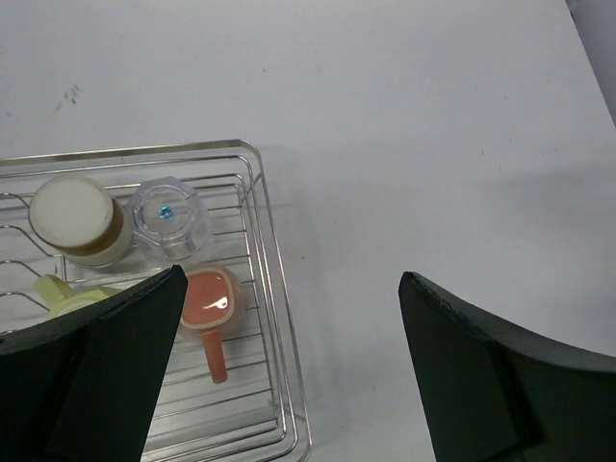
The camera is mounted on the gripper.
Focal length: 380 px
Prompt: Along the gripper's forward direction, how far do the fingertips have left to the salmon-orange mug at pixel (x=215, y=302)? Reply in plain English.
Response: The forward distance from the fingertips along the tool axis to the salmon-orange mug at pixel (x=215, y=302) is 0.07m.

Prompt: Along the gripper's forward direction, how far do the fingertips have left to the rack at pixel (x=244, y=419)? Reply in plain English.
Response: The forward distance from the fingertips along the tool axis to the rack at pixel (x=244, y=419) is 0.02m.

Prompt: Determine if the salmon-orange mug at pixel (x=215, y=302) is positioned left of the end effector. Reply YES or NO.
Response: YES.

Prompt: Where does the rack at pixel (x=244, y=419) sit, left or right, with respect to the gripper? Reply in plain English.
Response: The rack at pixel (x=244, y=419) is positioned to the gripper's left.

